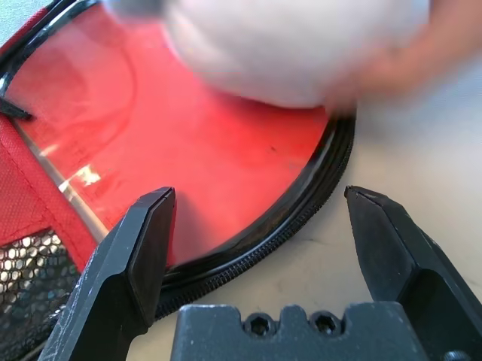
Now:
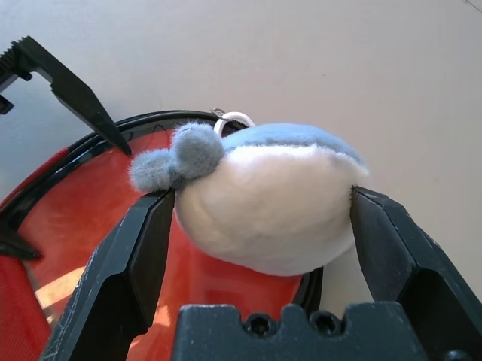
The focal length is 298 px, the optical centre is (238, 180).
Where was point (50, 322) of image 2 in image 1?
[53, 176]
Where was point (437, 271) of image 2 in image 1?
on the gripper
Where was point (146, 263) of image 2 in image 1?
on the gripper
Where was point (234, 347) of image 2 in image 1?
on the gripper
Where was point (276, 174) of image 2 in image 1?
out of view
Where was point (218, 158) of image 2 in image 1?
out of view
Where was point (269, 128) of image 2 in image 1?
out of view
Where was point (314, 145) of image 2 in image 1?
out of view
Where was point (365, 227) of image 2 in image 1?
on the gripper
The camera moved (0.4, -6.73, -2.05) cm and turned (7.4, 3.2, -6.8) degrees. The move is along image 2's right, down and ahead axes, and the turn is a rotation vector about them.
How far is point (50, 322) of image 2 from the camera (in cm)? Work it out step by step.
Match in image 1: (53, 176)
Lens distortion: small
Corrected for the turn = (53, 176) rotated by (-7.4, -3.2, 6.8) degrees = (28, 191)
Shift in y = 191 - 322 = -131 px
Pixels from centre = 191 - 180 = 11 px
Depth = (focal length * move down - pixels from centre * move ahead) / shift = (298 * (-6.73) - 11 * (-2.05)) / (-131) = (-2005.54 - (-22.55)) / (-131) = -1982.99 / (-131) = 15.1 cm
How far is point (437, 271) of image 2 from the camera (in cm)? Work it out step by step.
Match in image 1: it moves with the camera, so can't triangulate
Depth ≈ 7.4 cm
